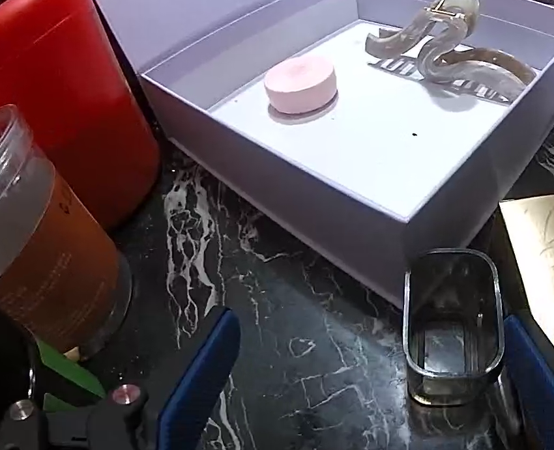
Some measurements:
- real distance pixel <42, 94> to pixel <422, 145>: 21.3 cm
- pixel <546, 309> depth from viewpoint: 10.6 cm
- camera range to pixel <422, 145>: 21.7 cm
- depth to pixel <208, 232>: 22.3 cm
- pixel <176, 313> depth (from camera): 19.5 cm
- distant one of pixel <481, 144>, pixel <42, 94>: Pixel <42, 94>
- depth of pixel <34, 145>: 15.8 cm
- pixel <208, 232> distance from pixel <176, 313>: 5.1 cm
